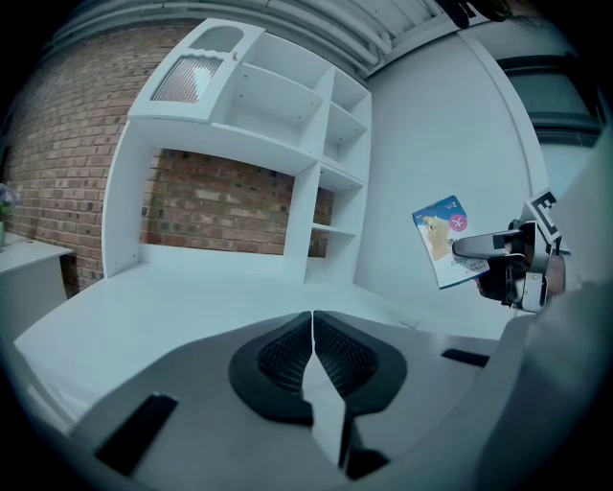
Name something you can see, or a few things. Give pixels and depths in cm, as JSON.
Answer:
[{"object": "box", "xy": [441, 241], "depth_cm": 18.1}]

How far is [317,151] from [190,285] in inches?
25.55

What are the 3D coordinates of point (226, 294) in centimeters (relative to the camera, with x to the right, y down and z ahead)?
(-24.0, 15.1, 38.2)

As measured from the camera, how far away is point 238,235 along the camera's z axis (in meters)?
0.68

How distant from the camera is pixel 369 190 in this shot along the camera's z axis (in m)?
1.01

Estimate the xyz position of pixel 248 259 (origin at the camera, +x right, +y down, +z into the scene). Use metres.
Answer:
(-0.277, 0.073, 0.645)

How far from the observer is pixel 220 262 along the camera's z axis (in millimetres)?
586

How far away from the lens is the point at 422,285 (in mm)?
639

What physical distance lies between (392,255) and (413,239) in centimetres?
16.3

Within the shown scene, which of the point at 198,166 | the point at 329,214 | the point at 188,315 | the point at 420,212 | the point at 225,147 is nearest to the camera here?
the point at 420,212

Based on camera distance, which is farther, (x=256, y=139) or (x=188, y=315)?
(x=256, y=139)

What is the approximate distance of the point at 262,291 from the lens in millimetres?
459

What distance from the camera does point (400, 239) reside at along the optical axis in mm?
780

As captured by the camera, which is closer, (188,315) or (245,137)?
(188,315)

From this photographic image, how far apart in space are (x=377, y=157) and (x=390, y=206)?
41.4cm

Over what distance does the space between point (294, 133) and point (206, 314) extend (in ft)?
2.81

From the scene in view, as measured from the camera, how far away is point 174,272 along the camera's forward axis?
0.42 meters

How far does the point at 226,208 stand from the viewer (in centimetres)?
63.5
